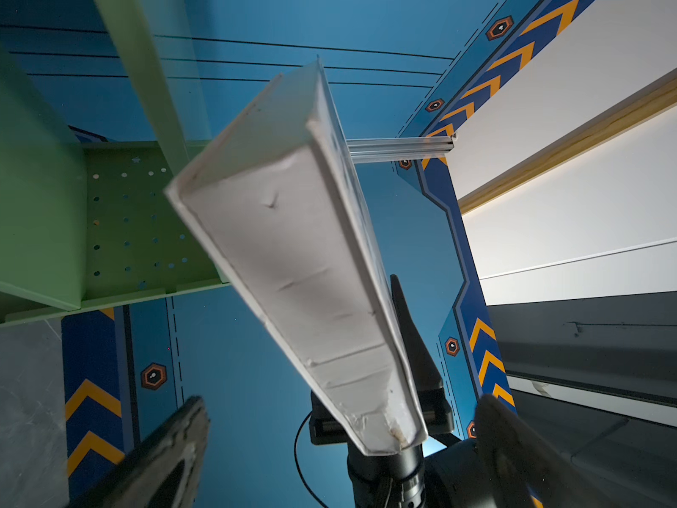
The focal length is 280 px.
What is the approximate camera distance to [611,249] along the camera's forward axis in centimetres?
143.4

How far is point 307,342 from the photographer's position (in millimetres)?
96

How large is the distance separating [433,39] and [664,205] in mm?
1436

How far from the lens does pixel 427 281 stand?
771 mm

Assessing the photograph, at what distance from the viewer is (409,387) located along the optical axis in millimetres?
127

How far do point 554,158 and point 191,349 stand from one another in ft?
5.92

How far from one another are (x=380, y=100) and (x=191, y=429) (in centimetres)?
66.7

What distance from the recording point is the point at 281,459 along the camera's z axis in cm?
59.3

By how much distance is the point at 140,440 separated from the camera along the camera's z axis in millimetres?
532

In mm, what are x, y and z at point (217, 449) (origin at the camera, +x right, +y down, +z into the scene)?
(-235, 355, 565)

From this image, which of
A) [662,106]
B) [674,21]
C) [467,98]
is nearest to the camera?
[467,98]

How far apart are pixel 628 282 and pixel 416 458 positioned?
1.88 m

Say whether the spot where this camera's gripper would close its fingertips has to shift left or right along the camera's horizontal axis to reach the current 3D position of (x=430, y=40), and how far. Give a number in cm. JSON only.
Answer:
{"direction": "right", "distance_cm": 16.2}

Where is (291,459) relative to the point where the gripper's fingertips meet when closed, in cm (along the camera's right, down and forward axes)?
(-9.7, 34.8, 50.4)

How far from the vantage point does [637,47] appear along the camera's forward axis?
3.501 ft

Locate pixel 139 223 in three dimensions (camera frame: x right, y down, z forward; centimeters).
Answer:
(-25.0, -3.6, 36.1)

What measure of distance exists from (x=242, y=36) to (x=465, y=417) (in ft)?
2.90

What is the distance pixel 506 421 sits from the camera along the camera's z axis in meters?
0.08

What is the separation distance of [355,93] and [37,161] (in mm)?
502

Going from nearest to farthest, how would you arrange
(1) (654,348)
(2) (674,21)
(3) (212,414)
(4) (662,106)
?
1. (3) (212,414)
2. (2) (674,21)
3. (4) (662,106)
4. (1) (654,348)

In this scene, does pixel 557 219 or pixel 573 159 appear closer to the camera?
pixel 573 159

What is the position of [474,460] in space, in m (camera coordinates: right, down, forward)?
(0.115, 0.161, 0.239)

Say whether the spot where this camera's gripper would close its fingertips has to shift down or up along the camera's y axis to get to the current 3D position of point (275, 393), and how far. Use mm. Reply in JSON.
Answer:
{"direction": "down", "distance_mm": 227}

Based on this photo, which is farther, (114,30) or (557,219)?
(557,219)

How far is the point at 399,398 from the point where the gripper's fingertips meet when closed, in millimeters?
47

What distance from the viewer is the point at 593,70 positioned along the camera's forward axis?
1202mm

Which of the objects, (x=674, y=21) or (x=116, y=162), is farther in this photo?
(x=674, y=21)
